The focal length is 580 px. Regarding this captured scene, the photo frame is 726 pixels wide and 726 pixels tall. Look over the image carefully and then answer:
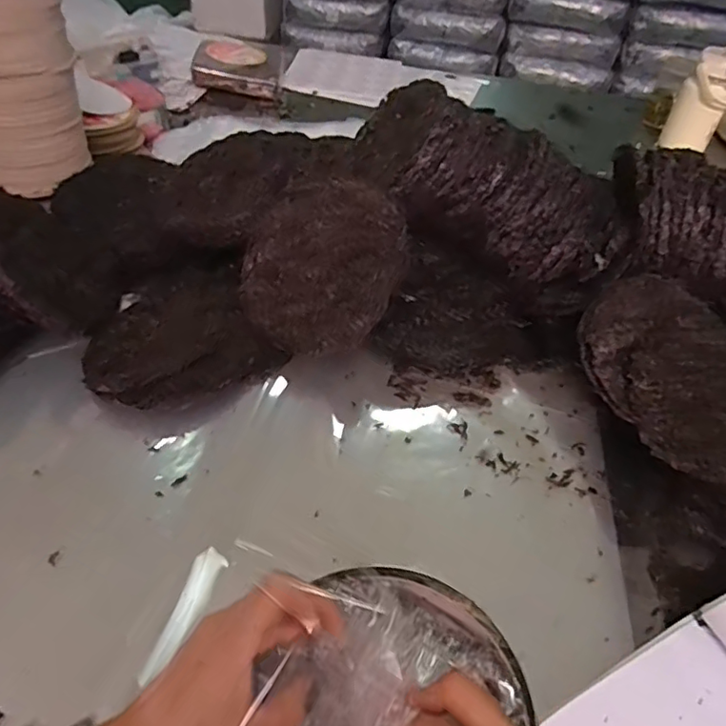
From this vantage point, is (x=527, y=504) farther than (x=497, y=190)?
No

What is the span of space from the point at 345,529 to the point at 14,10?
72.9cm

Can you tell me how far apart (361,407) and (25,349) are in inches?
15.24

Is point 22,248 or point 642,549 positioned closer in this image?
point 642,549

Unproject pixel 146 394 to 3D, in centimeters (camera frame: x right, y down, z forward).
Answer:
(-22.7, 3.3, 60.6)

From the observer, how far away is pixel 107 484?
542 mm

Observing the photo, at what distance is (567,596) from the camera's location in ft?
1.698

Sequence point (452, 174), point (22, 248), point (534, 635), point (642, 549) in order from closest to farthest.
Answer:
point (534, 635) → point (642, 549) → point (22, 248) → point (452, 174)

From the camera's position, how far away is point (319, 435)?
615 mm

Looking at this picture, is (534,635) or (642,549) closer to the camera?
(534,635)

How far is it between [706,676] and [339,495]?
33.8 cm

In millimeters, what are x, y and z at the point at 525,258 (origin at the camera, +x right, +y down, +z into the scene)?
(202, -130, 721)

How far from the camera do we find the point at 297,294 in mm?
681

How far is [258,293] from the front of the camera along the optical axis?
696mm

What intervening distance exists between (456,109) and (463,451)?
1.378 ft

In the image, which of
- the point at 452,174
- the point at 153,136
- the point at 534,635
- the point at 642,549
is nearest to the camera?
the point at 534,635

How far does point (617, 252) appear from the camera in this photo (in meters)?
0.704

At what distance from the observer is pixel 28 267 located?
63.3 centimetres

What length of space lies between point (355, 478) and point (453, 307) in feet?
0.876

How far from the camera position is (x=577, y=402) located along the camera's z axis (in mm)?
698

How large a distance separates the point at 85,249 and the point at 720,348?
76.5 centimetres

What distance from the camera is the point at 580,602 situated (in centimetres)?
51.5

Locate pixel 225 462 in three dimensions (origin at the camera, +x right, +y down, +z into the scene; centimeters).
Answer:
(-13.5, 9.7, 56.6)
